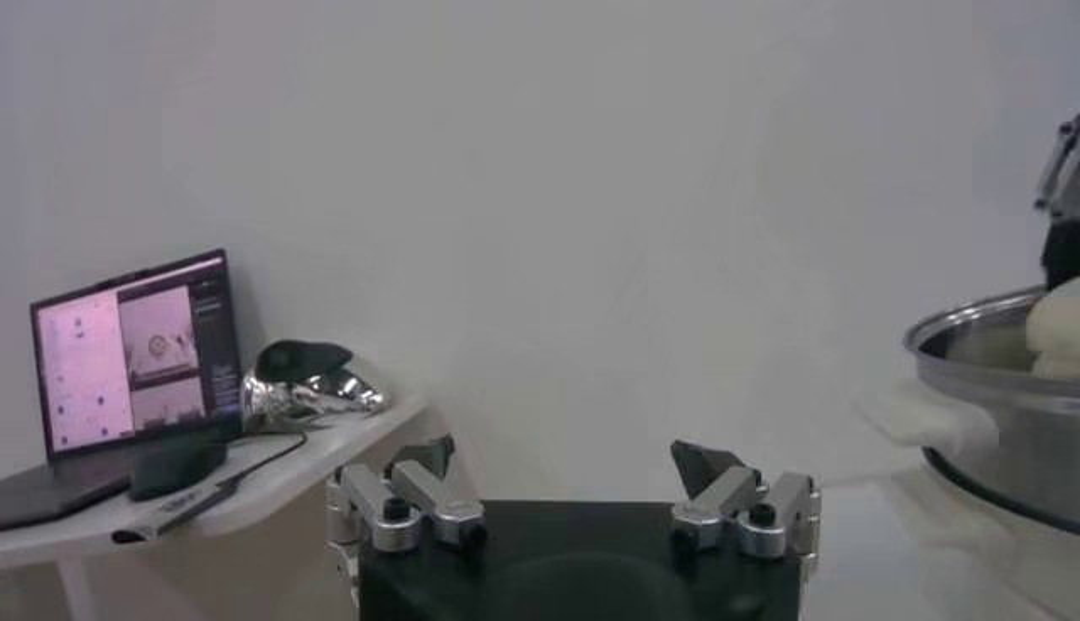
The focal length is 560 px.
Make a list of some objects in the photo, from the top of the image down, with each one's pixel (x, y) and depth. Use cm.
- silver metal pot: [976, 353]; 38.8 cm
- black object: [282, 361]; 69.0 cm
- laptop: [134, 365]; 79.8 cm
- silver foil bag: [289, 382]; 68.9 cm
- black object: [178, 466]; 52.2 cm
- black object: [955, 476]; 31.3 cm

